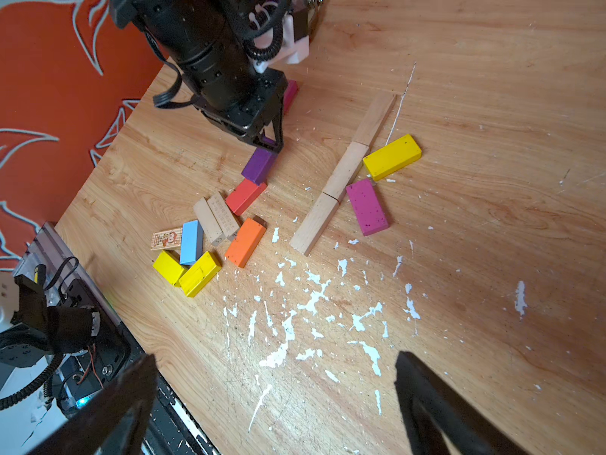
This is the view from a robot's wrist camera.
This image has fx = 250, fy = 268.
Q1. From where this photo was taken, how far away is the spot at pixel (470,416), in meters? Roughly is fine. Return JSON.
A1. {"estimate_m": 0.07}

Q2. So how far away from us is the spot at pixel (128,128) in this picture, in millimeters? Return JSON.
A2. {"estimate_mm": 526}

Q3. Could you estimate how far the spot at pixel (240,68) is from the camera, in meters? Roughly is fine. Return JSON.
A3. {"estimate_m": 0.24}

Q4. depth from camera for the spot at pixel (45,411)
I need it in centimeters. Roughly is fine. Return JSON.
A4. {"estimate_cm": 36}

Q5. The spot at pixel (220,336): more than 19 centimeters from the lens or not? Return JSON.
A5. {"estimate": true}

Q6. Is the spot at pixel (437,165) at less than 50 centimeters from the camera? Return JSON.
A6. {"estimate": true}

